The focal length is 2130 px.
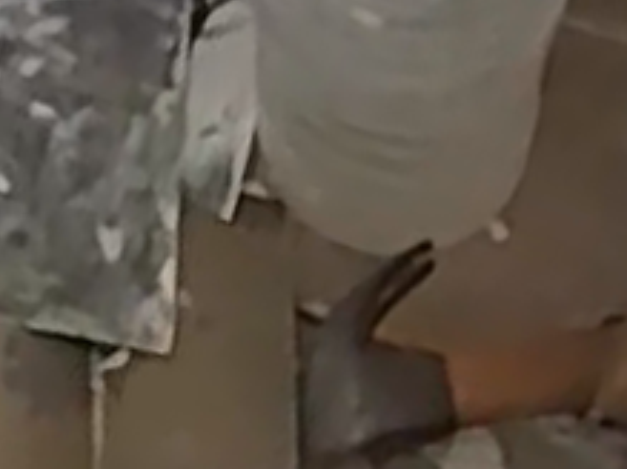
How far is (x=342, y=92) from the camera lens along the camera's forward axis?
638mm

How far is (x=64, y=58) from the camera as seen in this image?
78.8cm

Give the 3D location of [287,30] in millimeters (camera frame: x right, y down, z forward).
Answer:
(-7, -59, 618)

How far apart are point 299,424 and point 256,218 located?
8.9cm

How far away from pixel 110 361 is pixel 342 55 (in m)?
0.18

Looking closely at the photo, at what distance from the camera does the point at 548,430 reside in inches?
29.48

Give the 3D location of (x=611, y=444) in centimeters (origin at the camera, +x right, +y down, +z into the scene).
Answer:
(10.4, 7.4, 74.7)

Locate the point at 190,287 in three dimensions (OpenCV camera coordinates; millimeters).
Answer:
(-43, 19, 748)

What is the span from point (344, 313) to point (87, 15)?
0.16 meters

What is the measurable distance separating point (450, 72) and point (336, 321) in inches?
5.44

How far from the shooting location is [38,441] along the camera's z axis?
2.400ft

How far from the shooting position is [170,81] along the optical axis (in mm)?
784

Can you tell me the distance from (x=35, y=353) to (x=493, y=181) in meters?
0.17

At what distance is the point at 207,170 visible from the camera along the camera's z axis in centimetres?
77.0

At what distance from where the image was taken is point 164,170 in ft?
2.53

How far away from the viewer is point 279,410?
719 millimetres

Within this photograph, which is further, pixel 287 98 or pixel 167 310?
pixel 167 310

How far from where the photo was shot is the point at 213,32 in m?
0.79

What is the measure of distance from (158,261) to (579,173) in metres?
0.15
